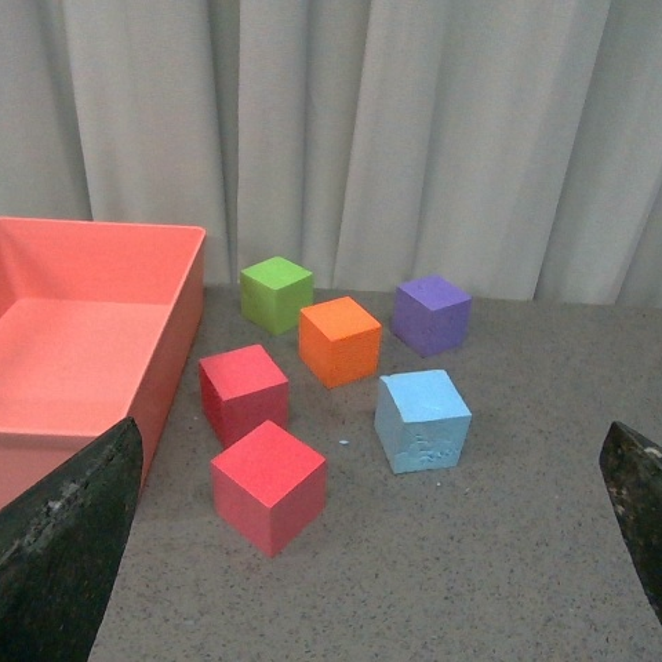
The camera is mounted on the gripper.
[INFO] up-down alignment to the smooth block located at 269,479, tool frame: Down: 20.4 centimetres.
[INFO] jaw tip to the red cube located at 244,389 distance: 35.8 centimetres.
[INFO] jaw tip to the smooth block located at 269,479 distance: 28.8 centimetres.
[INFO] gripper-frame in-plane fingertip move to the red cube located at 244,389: Left: 6.8 centimetres, then down: 19.5 centimetres.
